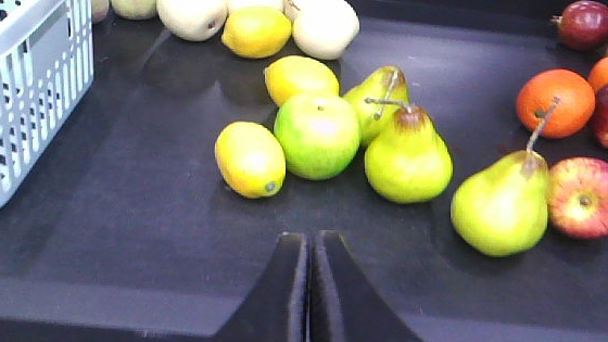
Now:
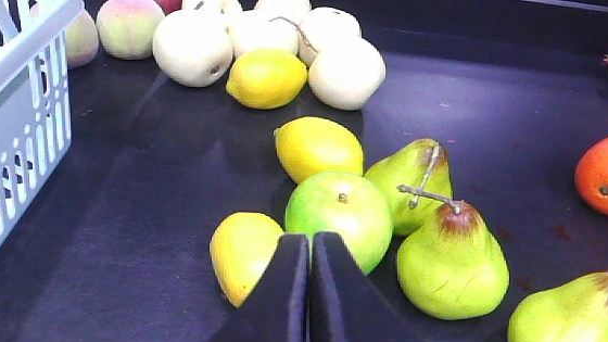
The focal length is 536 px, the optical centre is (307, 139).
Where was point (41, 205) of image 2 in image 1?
[74, 124]
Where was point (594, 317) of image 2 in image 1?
[511, 182]
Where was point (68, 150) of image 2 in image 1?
[91, 85]
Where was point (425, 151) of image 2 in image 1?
[387, 75]
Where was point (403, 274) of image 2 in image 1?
[368, 166]
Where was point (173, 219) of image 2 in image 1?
[182, 137]
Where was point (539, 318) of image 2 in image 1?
[471, 190]
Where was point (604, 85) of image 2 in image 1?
[552, 43]
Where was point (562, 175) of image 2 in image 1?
[508, 109]
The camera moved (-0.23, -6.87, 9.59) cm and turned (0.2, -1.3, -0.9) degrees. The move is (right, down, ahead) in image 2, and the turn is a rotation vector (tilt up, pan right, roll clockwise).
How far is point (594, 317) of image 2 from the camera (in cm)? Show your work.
Same point in image 1: (511, 182)
Lens distortion: small
With the camera's turn undone = (511, 182) rotated by (-0.2, 1.3, 0.9) degrees = (524, 188)
Shift in y = 188 − 317 = -129 px
Pixels from centre = 188 − 139 = 49 px
Depth = (focal length × move down − pixels from centre × move ahead) ÷ shift = (536 × (-6.87) − 49 × 9.59) ÷ (-129) = (-3682.32 − 469.91) ÷ (-129) = -4152.23 ÷ (-129) = 32.2 cm
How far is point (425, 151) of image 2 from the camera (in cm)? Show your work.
Same point in image 1: (387, 75)
Lens distortion: small
With the camera's turn undone = (387, 75) rotated by (-0.2, 1.3, 0.9) degrees = (400, 78)
Shift in y = 78 − 151 = -73 px
Pixels from centre = 78 − 139 = -61 px
Depth = (focal length × move down − pixels from centre × move ahead) ÷ shift = (536 × (-6.87) − (-61) × 9.59) ÷ (-73) = (-3682.32 − (-584.99)) ÷ (-73) = -3097.33 ÷ (-73) = 42.4 cm
